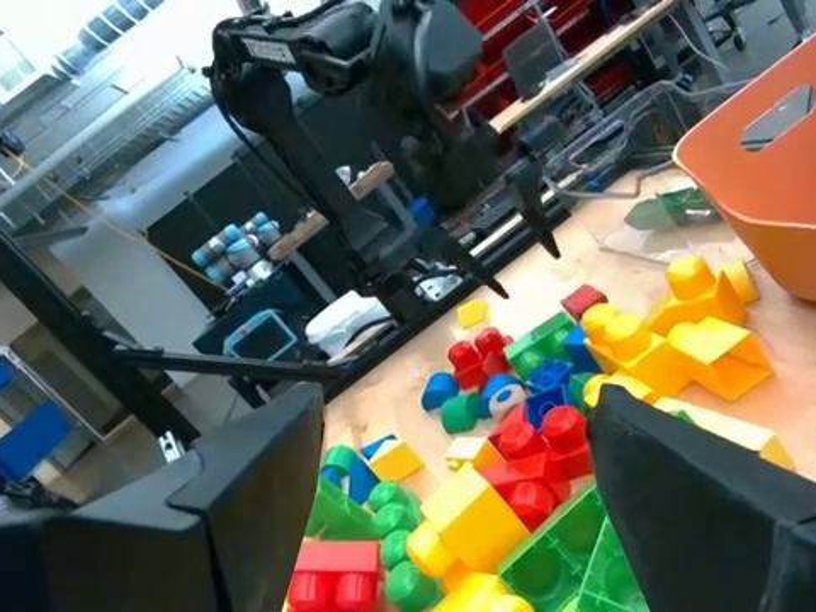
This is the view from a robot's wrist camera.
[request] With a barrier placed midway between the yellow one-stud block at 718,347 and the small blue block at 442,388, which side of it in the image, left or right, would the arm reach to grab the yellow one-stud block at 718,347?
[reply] right
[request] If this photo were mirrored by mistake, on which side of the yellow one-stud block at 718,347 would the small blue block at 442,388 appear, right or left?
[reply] right
